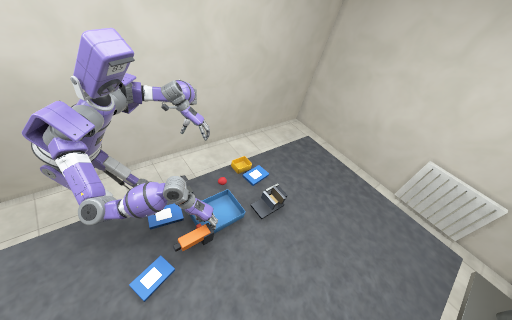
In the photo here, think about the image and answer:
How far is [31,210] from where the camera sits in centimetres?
160.4

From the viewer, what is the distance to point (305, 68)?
2.808 metres

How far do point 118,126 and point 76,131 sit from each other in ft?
3.819

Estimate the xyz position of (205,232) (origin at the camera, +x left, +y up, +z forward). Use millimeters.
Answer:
(196, -282, 819)

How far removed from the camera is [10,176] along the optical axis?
1527mm

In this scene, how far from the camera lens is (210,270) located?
0.833 meters

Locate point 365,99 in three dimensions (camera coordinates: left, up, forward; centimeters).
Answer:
(-133.5, 73.8, 256.8)

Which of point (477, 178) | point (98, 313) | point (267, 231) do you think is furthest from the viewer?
point (477, 178)

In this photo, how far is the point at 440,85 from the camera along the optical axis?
2006mm

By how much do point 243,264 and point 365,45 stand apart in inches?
104.10

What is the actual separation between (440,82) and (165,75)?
251.3 cm

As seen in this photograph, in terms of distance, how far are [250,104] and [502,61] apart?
7.333 feet

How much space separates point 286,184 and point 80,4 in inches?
61.60

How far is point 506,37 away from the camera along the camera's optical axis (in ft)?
5.351

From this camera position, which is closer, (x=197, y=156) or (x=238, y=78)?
(x=238, y=78)

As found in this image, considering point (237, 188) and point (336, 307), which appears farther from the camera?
point (237, 188)

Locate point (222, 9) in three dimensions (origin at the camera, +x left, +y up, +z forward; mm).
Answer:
(267, 1201, 1682)

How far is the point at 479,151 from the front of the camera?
1937mm

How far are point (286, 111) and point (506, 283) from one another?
2987 mm

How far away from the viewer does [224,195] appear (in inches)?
43.15

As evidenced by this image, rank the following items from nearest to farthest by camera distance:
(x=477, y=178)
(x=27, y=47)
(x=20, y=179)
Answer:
(x=27, y=47) → (x=20, y=179) → (x=477, y=178)

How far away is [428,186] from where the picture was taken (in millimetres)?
2263

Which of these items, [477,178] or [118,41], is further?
[477,178]
